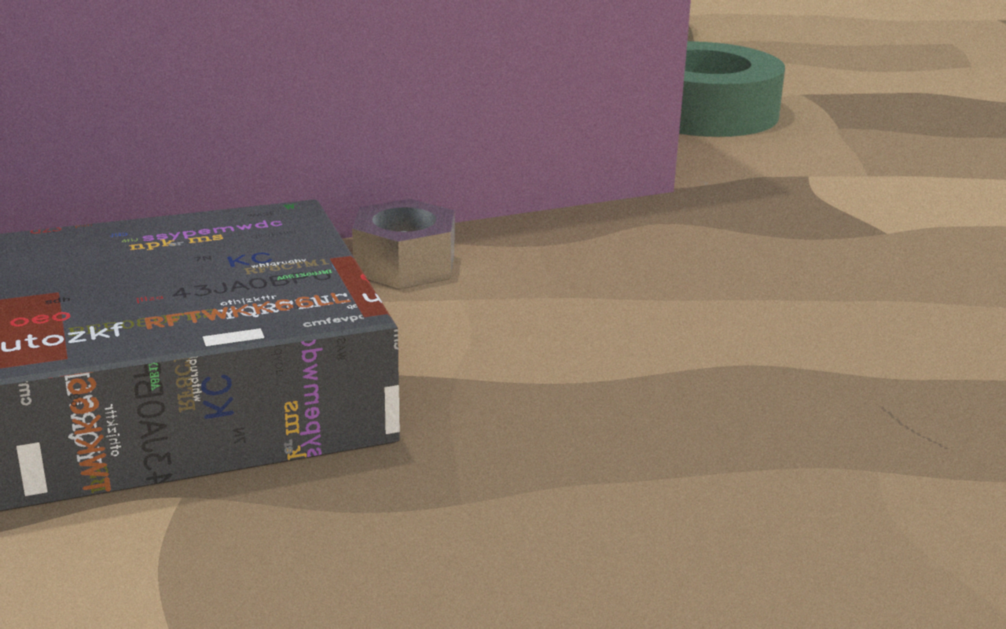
**Quick one: depth of point (x=188, y=244)?**
0.283 m

**How far away does point (x=493, y=110) sit from the point where this was shot?**
0.359 m

**camera to point (x=684, y=225) longer than camera to point (x=503, y=623)? (yes/no)**
Yes

**Less than 0.2 m between the lens and point (x=361, y=146)? (yes/no)**
No

**Tell me the distance from the viewpoint to the nut at pixel (x=404, y=249).**
0.325 m

